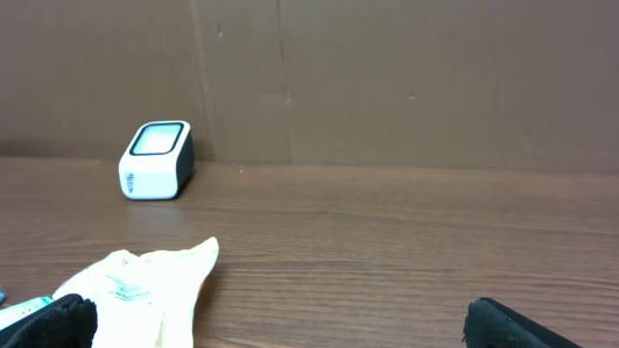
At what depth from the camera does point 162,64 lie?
633 millimetres

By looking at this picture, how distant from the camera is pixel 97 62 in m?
0.657

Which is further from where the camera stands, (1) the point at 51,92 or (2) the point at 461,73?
(1) the point at 51,92

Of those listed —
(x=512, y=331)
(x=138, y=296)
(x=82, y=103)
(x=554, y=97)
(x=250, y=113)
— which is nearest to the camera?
(x=512, y=331)

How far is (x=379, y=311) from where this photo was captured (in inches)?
13.36

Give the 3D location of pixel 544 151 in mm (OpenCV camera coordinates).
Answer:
(342, -32, 566)

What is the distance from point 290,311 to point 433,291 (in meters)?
0.135

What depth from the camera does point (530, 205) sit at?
1.608ft

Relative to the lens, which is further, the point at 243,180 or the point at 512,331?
the point at 243,180

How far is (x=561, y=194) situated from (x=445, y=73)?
0.726 feet

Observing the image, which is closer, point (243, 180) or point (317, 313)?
point (317, 313)

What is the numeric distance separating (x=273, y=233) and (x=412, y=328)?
199mm

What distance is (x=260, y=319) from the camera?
0.336 metres

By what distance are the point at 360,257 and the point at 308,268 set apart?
0.192 ft

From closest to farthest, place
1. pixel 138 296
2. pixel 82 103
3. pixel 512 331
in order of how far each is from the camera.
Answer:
pixel 512 331 < pixel 138 296 < pixel 82 103

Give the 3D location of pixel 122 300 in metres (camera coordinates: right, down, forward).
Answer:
(-0.165, 0.112, 0.322)

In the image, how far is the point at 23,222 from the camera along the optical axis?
0.514m

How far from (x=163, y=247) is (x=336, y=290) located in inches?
8.54

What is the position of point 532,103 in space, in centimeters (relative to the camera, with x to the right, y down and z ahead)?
(31.0, -9.9, 54.4)

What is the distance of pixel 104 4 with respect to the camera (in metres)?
0.610

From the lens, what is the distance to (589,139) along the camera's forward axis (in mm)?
548

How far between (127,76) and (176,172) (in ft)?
0.802

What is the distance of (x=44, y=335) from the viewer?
7.2 cm
